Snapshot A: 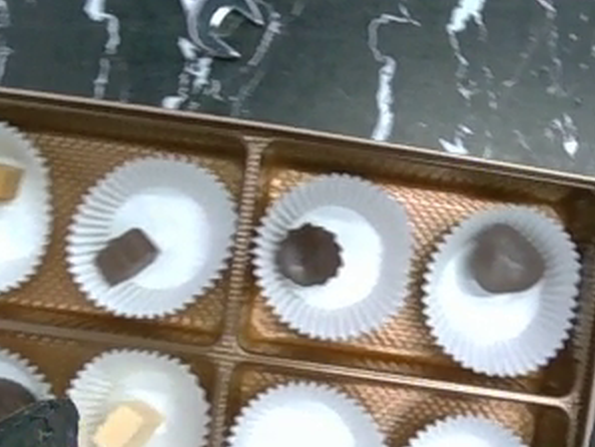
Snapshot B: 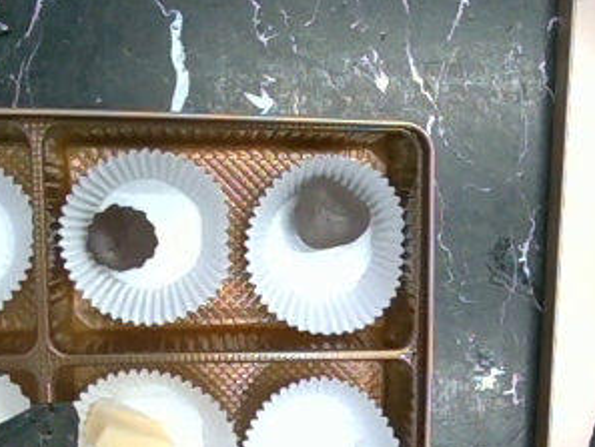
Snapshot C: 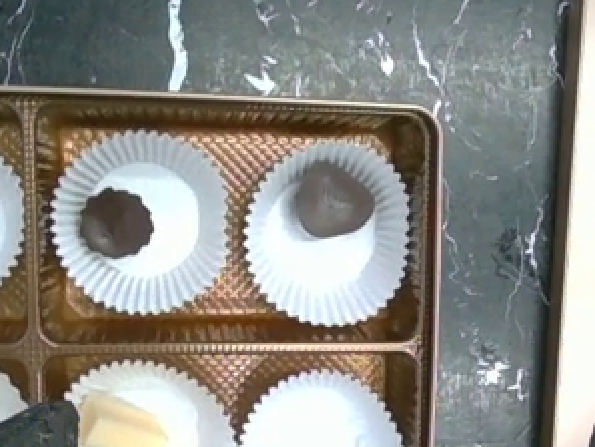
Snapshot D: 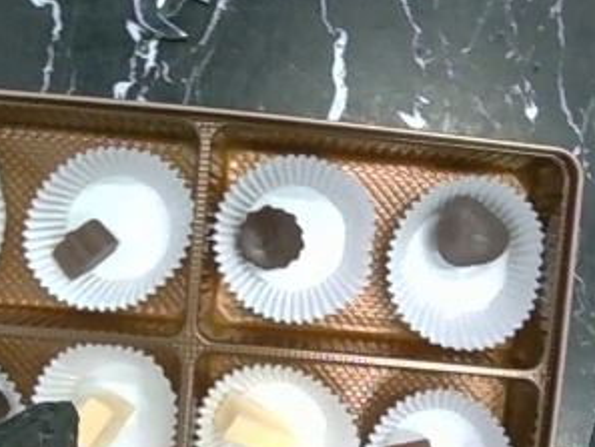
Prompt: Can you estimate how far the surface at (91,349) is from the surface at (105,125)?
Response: Approximately 9.9cm.

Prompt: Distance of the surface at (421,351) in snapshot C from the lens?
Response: It's 35.8cm away.

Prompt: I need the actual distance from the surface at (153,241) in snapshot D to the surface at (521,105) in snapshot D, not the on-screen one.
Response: About 18.6cm, straight-line.

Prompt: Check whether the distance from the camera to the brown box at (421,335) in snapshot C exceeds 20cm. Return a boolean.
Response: True

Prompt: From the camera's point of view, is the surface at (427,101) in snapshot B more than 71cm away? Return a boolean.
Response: False

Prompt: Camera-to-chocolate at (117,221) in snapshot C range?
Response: About 36.7cm from the camera.

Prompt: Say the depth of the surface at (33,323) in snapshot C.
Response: It's 33.8cm away.

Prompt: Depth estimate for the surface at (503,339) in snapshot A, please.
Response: Around 39.2cm.

